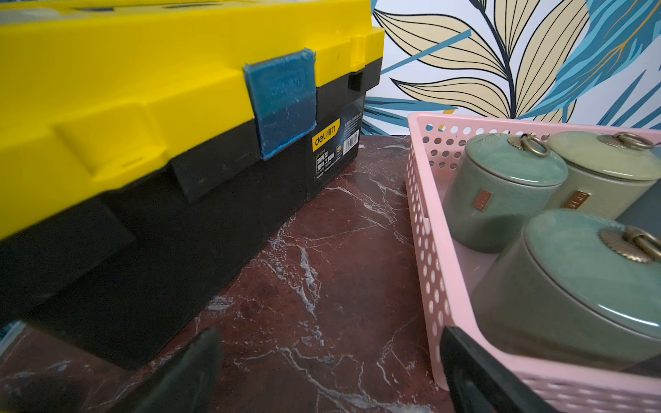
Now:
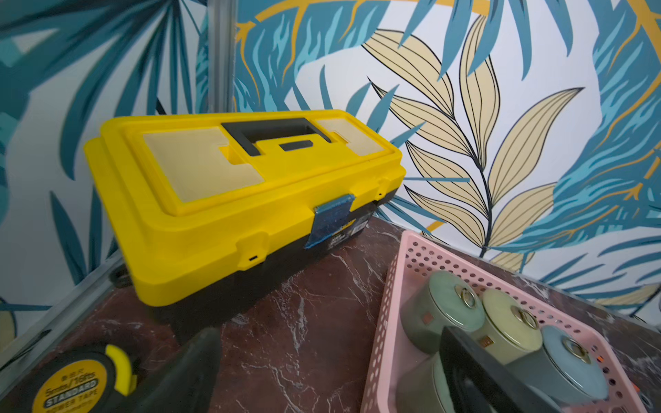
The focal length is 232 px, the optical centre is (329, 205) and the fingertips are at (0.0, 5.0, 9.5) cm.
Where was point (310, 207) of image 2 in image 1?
[232, 66]
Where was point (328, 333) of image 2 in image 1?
[351, 277]
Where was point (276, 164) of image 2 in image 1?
[144, 12]
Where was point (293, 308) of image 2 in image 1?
[293, 263]
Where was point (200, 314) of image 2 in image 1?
[115, 314]
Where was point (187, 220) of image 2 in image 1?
out of view
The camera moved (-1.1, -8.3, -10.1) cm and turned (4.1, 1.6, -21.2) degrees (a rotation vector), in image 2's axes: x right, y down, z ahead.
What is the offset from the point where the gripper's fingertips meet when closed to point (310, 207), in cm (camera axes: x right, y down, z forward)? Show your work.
In image 1: (232, 66)
Lens distortion: small
With the camera's turn undone = (232, 66) rotated by (-4.1, -1.6, 21.2) degrees = (281, 61)
Shift in y = 61 - 207 = -146 px
Pixels from centre = 61 - 205 = -144 px
Depth = (focal length * move down - pixels from centre * move ahead) / shift = (232 * (-8.3) - (-144) * (-10.1)) / (-146) = (-1925.6 - 1454.4) / (-146) = -3380 / (-146) = 23.2 cm
Right of the camera = (x - centre x) * depth / focal length = (310 - 329) * 23.2 / 232 = -1.9 cm
Down from the camera = (y - centre y) * depth / focal length = (207 - 205) * 23.2 / 232 = 0.2 cm
From the fingertips = (right, down, depth) - fingertips = (-1.9, 0.2, 23.2) - (0.0, 5.0, 9.5) = (-1.9, -4.8, 13.7) cm
Between the fingers? no
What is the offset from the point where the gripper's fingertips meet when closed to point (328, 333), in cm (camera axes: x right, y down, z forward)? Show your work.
In image 1: (351, 277)
Lens distortion: small, but non-square pixels can throw off triangulation
Estimated depth ≈ 31.5 cm
Right of the camera ≈ -0.2 cm
Down from the camera ≈ 16.4 cm
From the fingertips = (right, down, depth) - fingertips = (-0.2, 16.4, 31.5) - (0.0, 5.0, 9.5) = (-0.2, 11.4, 22.0) cm
Between the fingers? no
